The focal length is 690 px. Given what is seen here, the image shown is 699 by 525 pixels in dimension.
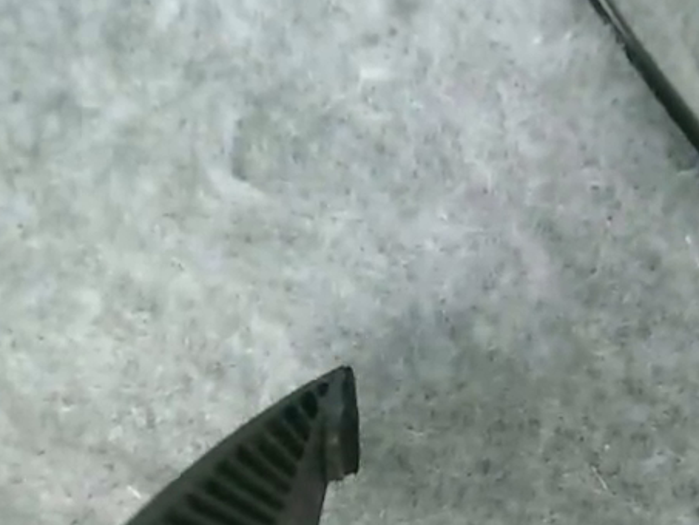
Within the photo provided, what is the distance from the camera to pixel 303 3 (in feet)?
0.443

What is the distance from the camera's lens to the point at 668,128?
142 mm

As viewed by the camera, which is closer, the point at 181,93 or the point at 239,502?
the point at 239,502

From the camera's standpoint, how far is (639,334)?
143 millimetres

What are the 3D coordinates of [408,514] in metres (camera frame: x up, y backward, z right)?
(-0.051, -0.139, 0.012)

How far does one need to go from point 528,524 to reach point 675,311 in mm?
55

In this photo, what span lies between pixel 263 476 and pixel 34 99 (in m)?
0.081

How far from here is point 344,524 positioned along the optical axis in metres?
0.138

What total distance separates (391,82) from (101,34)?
0.174 feet

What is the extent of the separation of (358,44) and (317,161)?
0.024m

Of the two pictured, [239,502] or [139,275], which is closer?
[239,502]

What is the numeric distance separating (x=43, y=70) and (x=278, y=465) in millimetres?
83

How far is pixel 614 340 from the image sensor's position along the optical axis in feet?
0.467

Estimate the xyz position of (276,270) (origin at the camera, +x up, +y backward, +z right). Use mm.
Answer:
(-2, -135, -14)

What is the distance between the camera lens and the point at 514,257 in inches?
5.50

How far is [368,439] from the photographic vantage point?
138 millimetres

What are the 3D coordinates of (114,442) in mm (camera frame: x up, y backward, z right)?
(-34, -134, -43)

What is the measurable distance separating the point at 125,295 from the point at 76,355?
0.046 ft

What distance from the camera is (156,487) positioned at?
5.30 inches

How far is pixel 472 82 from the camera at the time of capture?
0.138 meters
